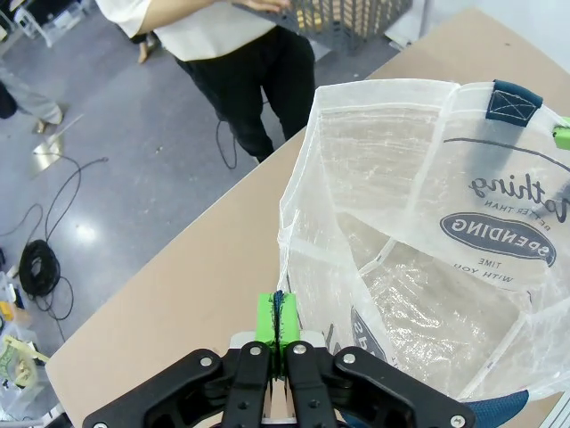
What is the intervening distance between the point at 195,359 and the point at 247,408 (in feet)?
0.093

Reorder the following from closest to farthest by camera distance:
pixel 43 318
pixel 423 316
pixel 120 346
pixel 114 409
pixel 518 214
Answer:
pixel 114 409 < pixel 518 214 < pixel 423 316 < pixel 120 346 < pixel 43 318

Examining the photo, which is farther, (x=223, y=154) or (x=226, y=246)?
(x=223, y=154)

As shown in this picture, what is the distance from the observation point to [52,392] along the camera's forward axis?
1292 millimetres

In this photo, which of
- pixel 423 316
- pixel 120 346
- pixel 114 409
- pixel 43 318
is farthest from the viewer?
pixel 43 318

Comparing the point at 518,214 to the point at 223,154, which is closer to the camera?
the point at 518,214

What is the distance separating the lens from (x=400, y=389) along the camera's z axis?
0.085 meters

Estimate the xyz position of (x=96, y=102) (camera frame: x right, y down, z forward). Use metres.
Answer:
(-1.276, -0.827, 1.918)

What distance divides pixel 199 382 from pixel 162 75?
2171 mm

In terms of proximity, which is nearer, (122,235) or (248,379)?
(248,379)

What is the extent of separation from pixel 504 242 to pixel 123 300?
0.503 m

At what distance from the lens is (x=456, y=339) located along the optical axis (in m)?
0.322

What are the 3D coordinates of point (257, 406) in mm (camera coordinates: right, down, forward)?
(-6, 53, 82)

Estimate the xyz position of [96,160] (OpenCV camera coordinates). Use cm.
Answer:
(-109.8, -36.2, 172.1)

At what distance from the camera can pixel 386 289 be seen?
1.207 ft

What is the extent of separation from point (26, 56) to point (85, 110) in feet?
6.900

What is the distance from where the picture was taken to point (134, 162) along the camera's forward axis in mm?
1654

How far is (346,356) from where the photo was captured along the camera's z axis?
103 mm

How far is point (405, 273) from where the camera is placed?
371 mm

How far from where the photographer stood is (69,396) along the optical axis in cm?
41.0

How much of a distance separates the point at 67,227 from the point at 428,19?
231.5cm

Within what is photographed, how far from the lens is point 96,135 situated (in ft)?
5.903

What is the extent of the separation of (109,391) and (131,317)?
13.0cm
